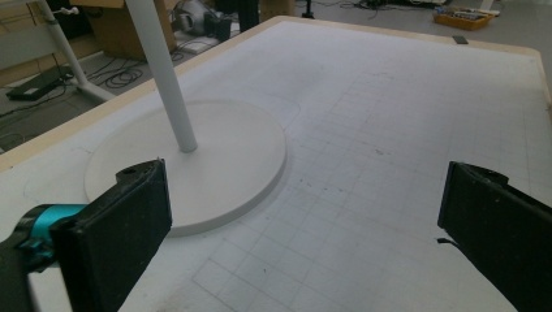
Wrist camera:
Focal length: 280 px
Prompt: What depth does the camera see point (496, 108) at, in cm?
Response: about 36.6 centimetres

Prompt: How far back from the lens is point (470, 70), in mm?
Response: about 450 millimetres

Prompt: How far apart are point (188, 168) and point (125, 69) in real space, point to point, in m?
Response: about 2.341 metres

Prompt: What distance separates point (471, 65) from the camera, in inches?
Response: about 18.4 inches

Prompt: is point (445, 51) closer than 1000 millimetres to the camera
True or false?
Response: true

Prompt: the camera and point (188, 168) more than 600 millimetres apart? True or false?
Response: false

